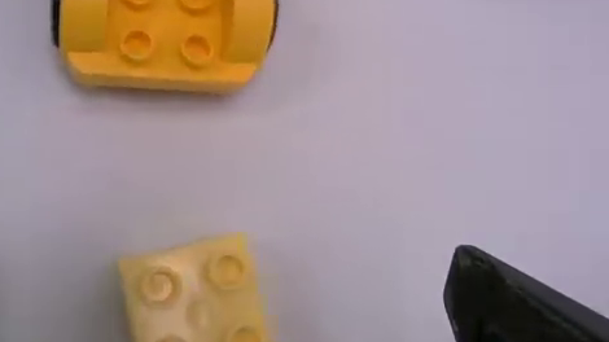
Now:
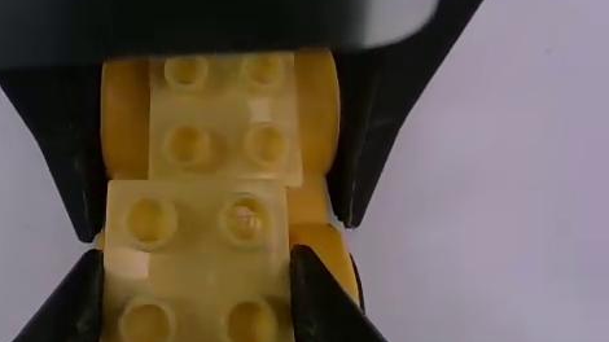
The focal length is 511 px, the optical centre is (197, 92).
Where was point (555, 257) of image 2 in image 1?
[429, 33]
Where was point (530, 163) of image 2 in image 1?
out of view
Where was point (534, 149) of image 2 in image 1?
out of view
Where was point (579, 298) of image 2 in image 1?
[445, 60]
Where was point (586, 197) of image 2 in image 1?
out of view
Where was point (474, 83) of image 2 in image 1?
out of view
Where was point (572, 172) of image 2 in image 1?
out of view
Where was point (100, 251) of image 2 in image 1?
on the gripper
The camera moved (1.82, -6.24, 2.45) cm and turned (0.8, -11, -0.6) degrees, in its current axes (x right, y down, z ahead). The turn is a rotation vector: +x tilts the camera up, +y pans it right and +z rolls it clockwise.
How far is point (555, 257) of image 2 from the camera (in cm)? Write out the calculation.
Same point in image 1: (429, 33)
Lens distortion: small
With the camera's turn undone = (429, 33) rotated by (-0.8, 11, 0.6) degrees = (561, 37)
Shift in y = 37 - 257 = -220 px
Pixels from centre = 37 - 92 = -55 px
Depth = (focal length · move down - pixels from centre · move ahead) / shift = (511 · (-6.24) - (-55) · 2.45) / (-220) = (-3188.64 - (-134.75)) / (-220) = -3053.89 / (-220) = 13.9 cm
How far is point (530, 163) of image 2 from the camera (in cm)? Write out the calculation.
Same point in image 1: out of view, so can't triangulate
Depth by eye ≈ 14.5 cm
